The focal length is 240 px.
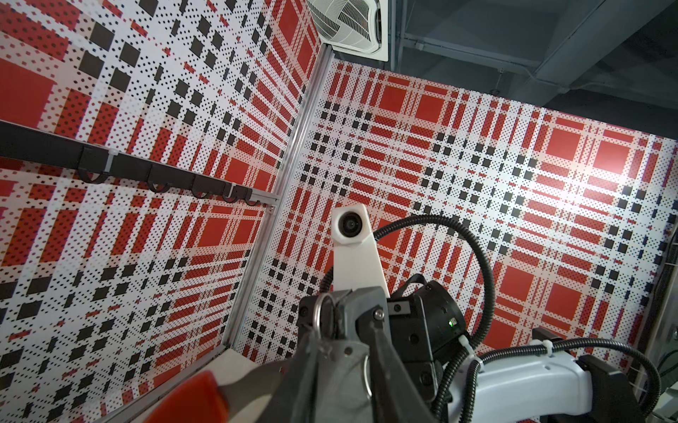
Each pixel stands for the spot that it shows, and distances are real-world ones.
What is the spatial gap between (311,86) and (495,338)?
87.2 centimetres

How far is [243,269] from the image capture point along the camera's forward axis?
0.763 m

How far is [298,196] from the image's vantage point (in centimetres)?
78.3

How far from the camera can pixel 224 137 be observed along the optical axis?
50.7 cm

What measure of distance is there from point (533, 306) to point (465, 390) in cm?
54.3

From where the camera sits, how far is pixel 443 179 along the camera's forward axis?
0.694 metres

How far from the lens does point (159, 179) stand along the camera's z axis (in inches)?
14.53

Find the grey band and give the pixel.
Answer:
(341, 369)

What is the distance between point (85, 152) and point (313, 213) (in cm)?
53.9

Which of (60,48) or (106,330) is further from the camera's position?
(106,330)

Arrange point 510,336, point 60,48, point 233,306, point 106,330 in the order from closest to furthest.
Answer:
point 60,48 → point 106,330 → point 510,336 → point 233,306

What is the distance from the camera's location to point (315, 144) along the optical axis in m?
0.782

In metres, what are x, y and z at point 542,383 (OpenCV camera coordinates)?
(0.216, 0.178, 0.259)

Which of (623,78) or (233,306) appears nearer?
(233,306)

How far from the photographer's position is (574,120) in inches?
25.04

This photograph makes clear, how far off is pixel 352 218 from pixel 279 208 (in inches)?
24.16

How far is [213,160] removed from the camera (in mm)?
501

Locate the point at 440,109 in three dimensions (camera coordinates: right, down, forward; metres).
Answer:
(0.284, -0.278, 0.707)
